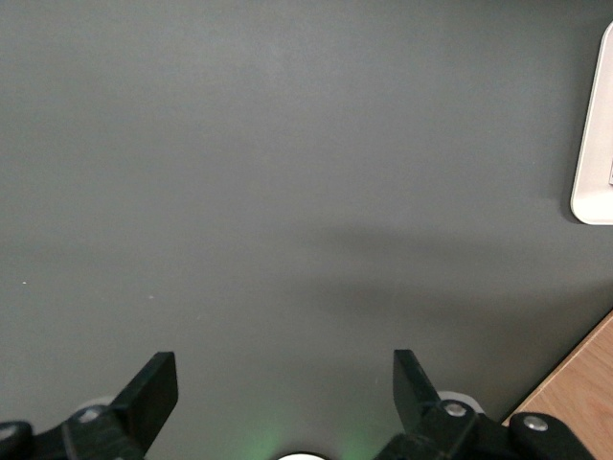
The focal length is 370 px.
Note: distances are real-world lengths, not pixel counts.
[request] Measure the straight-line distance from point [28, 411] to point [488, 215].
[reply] My estimate is 84.7 cm.
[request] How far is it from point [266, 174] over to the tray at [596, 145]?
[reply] Roughly 44.3 cm.
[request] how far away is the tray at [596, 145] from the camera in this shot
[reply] 48.8 cm or so.
